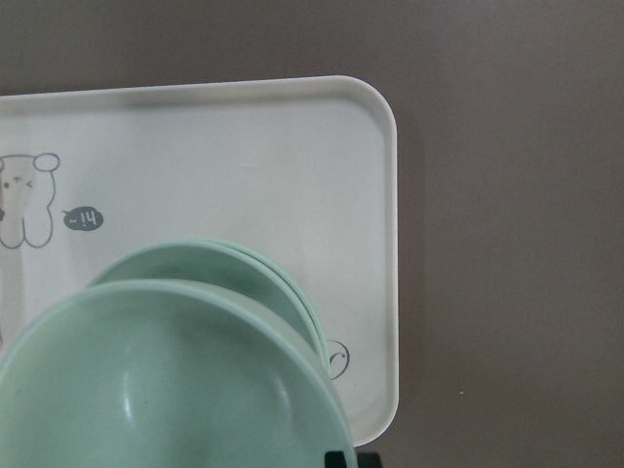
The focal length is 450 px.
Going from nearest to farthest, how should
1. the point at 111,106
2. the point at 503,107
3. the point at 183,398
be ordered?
the point at 183,398
the point at 503,107
the point at 111,106

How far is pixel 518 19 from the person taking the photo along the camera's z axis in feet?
0.823

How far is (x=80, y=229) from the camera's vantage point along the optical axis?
29.7 centimetres

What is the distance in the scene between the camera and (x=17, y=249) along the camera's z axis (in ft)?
1.000

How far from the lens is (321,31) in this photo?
0.266m

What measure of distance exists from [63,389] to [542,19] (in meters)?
0.305

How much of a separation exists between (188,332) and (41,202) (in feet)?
0.545

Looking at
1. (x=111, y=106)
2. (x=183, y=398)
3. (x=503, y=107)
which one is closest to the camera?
(x=183, y=398)

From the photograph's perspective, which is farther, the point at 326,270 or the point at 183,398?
the point at 326,270

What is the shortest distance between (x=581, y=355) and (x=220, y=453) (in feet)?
0.685

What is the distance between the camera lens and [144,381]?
0.685ft

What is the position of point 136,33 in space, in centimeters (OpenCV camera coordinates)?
(-11.0, -12.4, 28.1)

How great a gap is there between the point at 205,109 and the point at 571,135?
21.4 cm

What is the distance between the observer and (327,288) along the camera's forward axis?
278mm

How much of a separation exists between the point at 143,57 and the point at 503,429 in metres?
0.319

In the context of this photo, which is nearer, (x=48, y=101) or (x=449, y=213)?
(x=449, y=213)

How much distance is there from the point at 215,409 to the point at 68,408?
0.208 ft

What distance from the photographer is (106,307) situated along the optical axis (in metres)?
0.198

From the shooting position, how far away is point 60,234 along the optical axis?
0.300 meters

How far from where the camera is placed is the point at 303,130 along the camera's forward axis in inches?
10.68

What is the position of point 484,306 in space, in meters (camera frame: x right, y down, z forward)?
(0.101, 0.044, 0.268)

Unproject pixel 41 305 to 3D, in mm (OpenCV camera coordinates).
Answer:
(-185, 50, 306)
